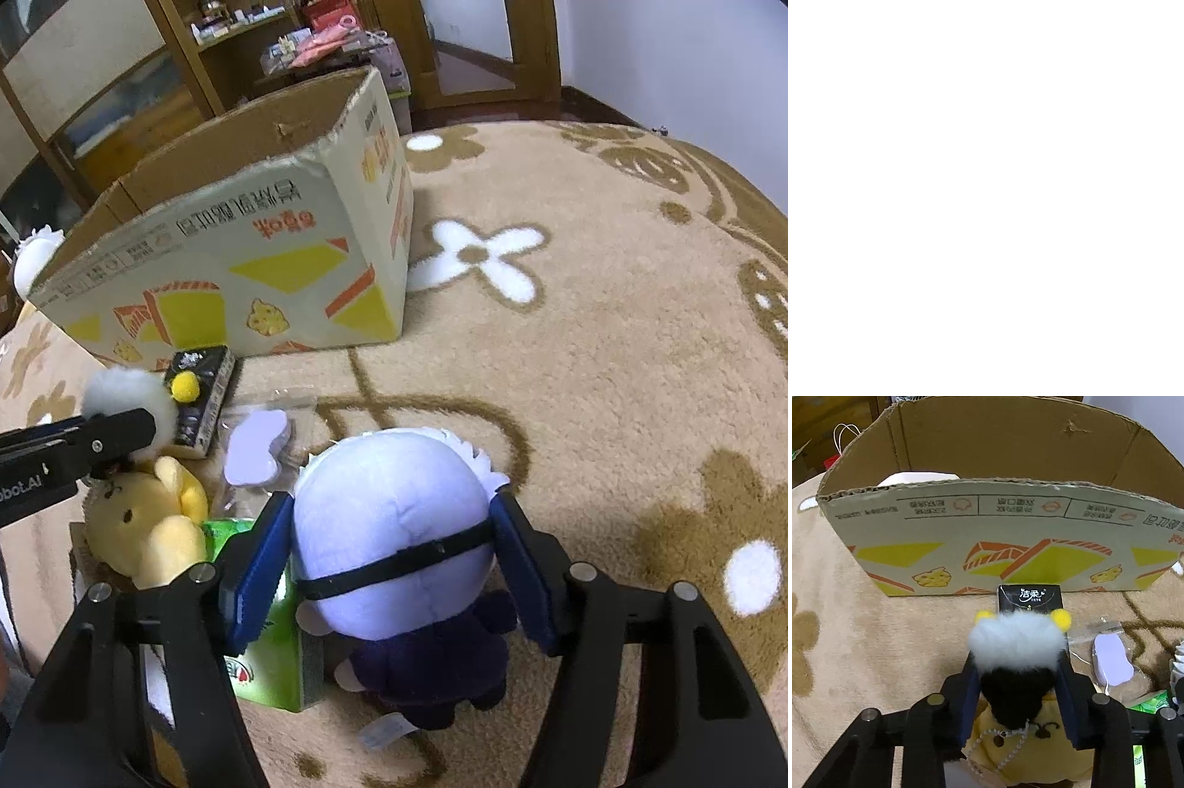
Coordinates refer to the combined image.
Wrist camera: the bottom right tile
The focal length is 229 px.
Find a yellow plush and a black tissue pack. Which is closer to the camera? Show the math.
Yellow plush: at (1025, 750), depth ≈ 10.1 cm
Black tissue pack: at (1028, 597), depth ≈ 16.1 cm
Depths: 10.1 < 16.1
Closer to the camera: yellow plush
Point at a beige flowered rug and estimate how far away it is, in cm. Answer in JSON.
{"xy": [835, 585], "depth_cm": 16.2}
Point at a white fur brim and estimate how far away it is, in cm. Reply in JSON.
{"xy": [1017, 645], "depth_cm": 10.8}
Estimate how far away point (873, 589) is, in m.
0.17
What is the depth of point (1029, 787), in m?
0.10
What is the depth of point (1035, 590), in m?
0.16
